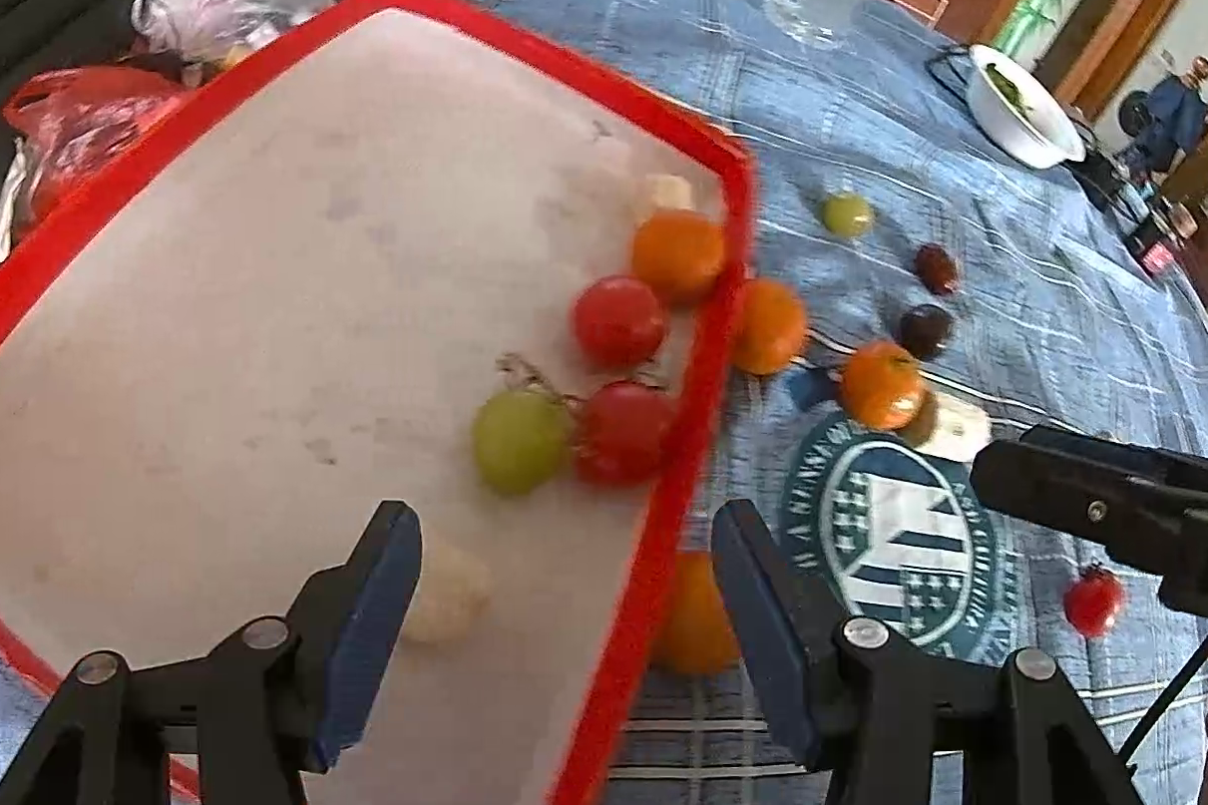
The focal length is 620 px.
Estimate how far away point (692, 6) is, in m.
0.417
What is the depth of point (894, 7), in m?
0.586
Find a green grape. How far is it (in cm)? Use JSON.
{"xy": [519, 441], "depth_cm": 16.1}
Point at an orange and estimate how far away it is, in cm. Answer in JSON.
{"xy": [696, 613], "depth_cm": 14.8}
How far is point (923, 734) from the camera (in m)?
0.052
